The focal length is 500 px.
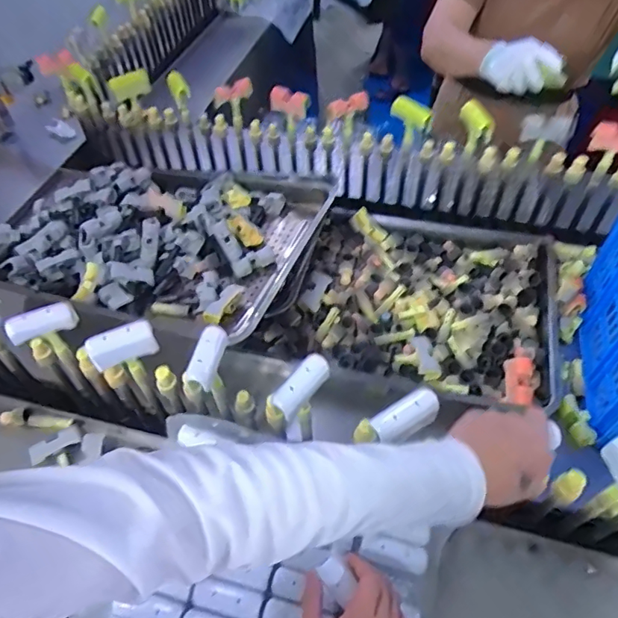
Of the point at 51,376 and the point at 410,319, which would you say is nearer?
the point at 51,376

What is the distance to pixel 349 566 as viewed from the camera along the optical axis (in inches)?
20.57

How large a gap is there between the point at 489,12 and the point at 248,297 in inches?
31.91

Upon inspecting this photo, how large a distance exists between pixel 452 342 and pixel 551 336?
6.26 inches

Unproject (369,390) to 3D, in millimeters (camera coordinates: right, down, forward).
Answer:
(96, 130, 797)

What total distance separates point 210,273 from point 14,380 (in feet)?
1.21

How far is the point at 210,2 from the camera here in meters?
1.72

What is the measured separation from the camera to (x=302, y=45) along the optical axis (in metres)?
1.90

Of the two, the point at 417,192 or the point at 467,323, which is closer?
the point at 467,323

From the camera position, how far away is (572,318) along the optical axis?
0.86 meters

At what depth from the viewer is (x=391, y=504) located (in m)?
0.41

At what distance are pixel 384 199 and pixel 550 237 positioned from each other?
13.40 inches

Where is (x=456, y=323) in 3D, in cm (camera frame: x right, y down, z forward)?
(25.4, 2.5, 86.3)

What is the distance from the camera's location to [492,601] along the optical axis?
0.75 metres

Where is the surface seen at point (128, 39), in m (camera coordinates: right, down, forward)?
(-0.466, -0.695, 1.295)

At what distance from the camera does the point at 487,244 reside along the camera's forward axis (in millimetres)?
989

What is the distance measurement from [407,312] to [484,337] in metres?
0.14

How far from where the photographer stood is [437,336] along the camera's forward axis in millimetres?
847

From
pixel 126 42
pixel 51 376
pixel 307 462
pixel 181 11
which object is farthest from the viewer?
pixel 181 11

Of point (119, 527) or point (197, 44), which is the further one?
point (197, 44)

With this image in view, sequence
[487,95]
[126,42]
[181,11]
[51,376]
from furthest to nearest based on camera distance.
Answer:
[181,11]
[126,42]
[487,95]
[51,376]

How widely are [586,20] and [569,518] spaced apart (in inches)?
38.58

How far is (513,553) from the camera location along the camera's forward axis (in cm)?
72.8
